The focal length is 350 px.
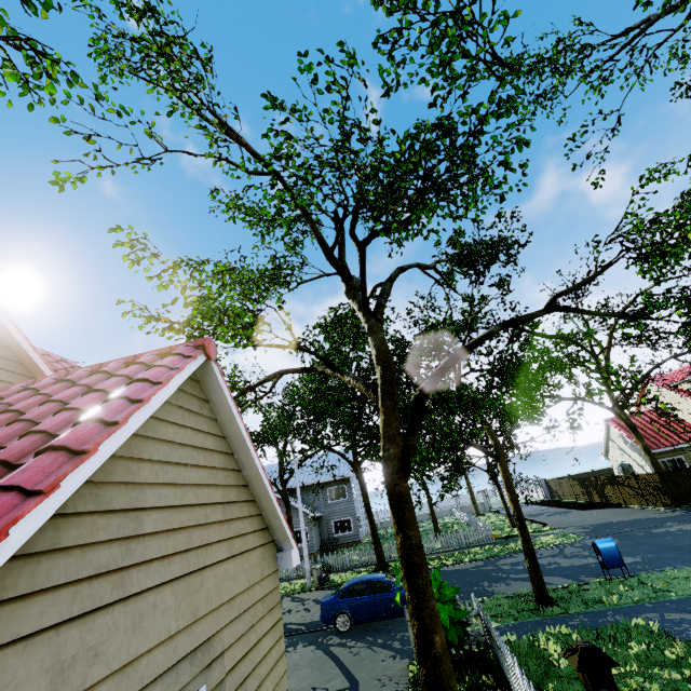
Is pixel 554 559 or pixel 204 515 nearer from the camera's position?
pixel 204 515

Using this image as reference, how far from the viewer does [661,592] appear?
1053 cm

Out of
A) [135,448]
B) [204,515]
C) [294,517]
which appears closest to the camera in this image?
[135,448]

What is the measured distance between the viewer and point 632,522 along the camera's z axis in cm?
2109

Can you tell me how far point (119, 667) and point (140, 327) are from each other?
192 inches

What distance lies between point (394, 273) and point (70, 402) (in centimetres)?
697

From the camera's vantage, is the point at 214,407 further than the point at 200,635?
Yes

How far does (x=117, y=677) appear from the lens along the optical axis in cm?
292

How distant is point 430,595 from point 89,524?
4.75 metres

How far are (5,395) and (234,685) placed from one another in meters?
5.09

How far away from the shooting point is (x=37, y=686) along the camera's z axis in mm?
2338

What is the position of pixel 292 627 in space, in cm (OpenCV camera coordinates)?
(-220, 1164, 1425)

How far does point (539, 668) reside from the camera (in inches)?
297

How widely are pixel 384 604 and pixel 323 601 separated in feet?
7.64

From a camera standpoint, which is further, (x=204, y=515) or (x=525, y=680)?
(x=525, y=680)

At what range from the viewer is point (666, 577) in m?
11.6

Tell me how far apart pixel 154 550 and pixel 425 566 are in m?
3.95

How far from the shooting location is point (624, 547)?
16.1m

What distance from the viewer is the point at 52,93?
6.85 meters

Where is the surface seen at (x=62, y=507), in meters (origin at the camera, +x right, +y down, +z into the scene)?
(-2.29, 1.31, 2.79)

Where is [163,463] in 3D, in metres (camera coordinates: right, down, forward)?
(-2.18, 1.42, 4.14)

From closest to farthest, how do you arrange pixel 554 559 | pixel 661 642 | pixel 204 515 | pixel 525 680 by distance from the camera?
pixel 204 515 → pixel 525 680 → pixel 661 642 → pixel 554 559

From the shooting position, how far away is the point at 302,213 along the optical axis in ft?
27.8
